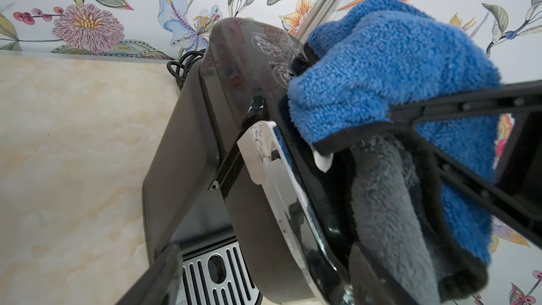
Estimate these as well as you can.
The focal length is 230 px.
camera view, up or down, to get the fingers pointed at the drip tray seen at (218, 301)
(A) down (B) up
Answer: (A)
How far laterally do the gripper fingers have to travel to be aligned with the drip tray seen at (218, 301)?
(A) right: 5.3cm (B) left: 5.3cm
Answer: (B)
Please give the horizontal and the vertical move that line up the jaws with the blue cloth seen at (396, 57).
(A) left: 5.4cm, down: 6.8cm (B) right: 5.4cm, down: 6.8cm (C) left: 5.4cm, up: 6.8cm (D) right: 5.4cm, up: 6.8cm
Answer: (D)
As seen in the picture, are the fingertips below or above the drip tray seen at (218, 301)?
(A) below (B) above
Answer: (B)
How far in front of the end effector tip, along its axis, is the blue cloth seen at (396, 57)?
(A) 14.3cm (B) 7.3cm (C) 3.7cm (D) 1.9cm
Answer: (C)
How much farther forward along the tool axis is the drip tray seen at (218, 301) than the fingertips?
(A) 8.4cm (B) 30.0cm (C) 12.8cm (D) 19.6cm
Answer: (A)
